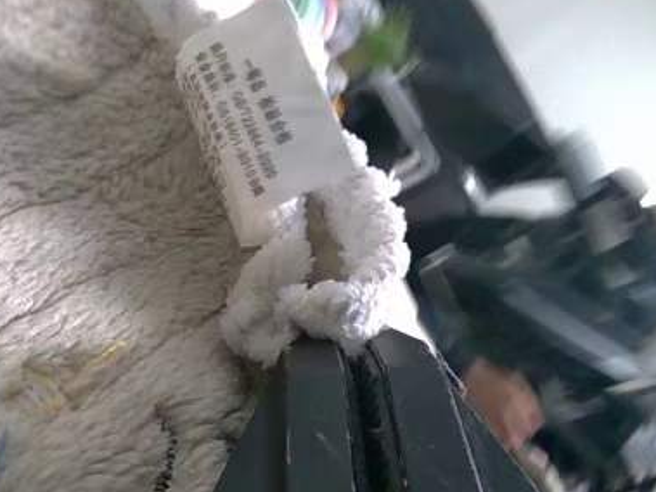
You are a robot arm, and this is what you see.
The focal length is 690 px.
<question>How much further from the camera does pixel (139, 203) appear to be than pixel (284, 328)? In mm, please. Number only.</question>
<answer>26</answer>
<question>How far does the small white care label at (262, 116) lie from the point of view of this shot? In mm, please. Number only.</question>
<answer>103</answer>
